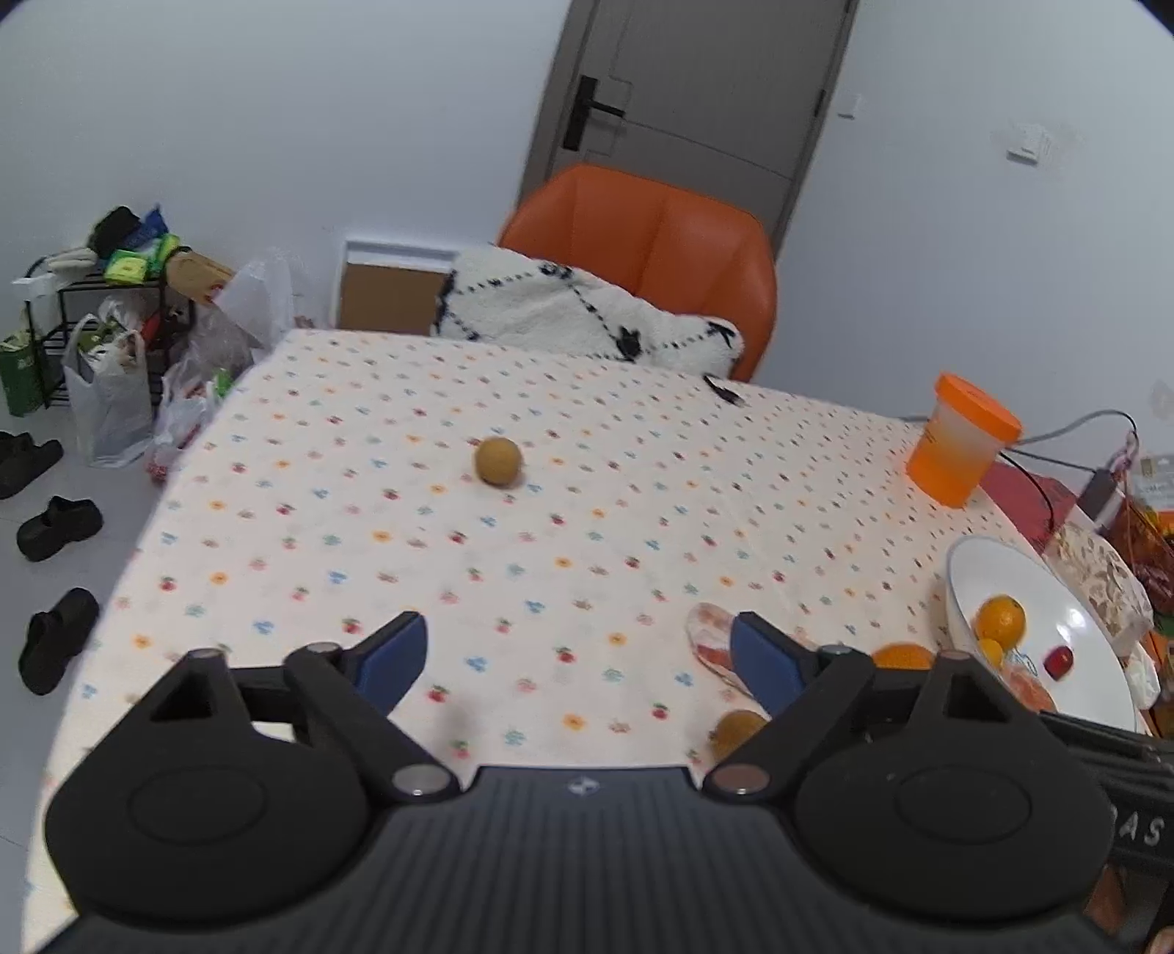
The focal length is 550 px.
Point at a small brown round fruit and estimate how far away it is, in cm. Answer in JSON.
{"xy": [500, 461], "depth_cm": 29.4}
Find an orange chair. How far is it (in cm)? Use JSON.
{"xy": [646, 242], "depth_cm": 87.8}
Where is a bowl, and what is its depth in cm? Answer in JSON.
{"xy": [969, 565], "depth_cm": 31.1}
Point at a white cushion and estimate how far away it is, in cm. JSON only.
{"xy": [588, 309], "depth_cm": 79.2}
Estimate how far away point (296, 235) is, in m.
1.34
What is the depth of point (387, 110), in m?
1.18
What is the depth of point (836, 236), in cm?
138.6
